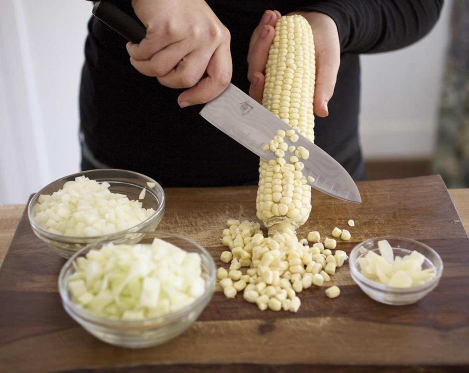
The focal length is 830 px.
longer object the pile of corn kernels vs the white corn kernel on cob @ (293, 112) ... white corn kernel on cob
required jaw opening for the knife blade @ (264, 128) (meters) ... 0.036
true width of the white corn kernel on cob @ (293, 112) (meters) ... 0.048
the small glass bowl @ (149, 325) real width (meters) ... 0.104
depth of the knife blade @ (264, 128) (meters) ... 0.737
